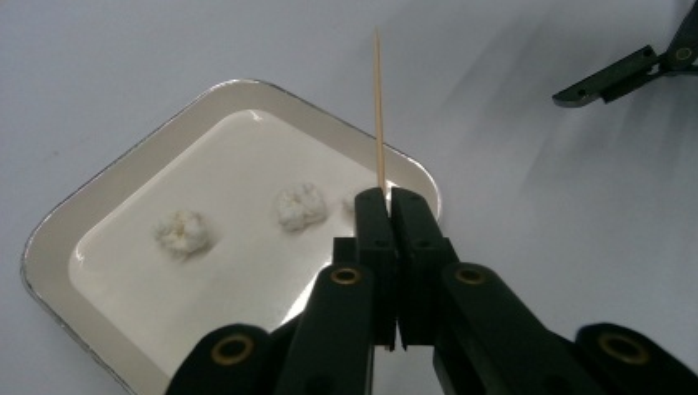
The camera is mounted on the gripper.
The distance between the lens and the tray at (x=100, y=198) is eighteen centimetres.
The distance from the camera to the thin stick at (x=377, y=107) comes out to twenty-two centimetres.
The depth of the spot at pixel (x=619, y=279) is seventeen centimetres.
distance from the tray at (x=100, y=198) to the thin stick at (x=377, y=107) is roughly sixteen centimetres
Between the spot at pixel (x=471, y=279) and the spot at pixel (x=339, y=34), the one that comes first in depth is the spot at pixel (x=471, y=279).
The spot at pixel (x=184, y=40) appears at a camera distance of twenty-six centimetres.
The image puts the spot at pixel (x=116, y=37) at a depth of twenty-six centimetres.
